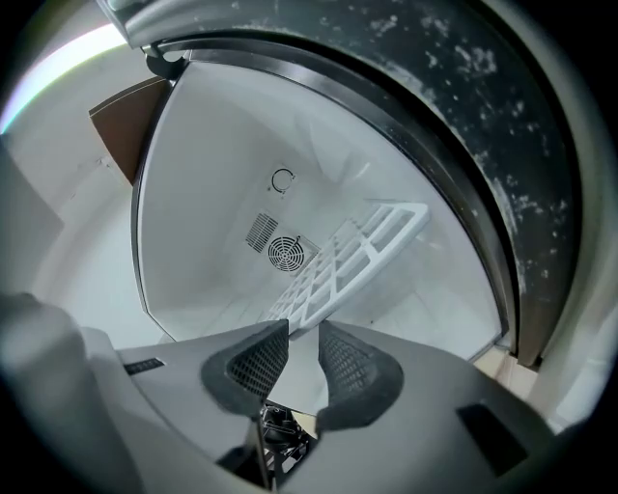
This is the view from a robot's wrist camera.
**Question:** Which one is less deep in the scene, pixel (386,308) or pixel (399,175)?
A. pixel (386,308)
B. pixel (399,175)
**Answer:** B. pixel (399,175)

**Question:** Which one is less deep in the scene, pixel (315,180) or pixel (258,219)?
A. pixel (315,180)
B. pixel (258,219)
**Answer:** A. pixel (315,180)

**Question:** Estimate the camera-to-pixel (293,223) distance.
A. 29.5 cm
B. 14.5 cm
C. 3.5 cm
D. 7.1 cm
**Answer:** A. 29.5 cm

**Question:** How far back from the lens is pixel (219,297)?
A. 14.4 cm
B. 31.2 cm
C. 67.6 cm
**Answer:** B. 31.2 cm

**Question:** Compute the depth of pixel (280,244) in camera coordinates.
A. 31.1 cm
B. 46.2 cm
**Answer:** A. 31.1 cm

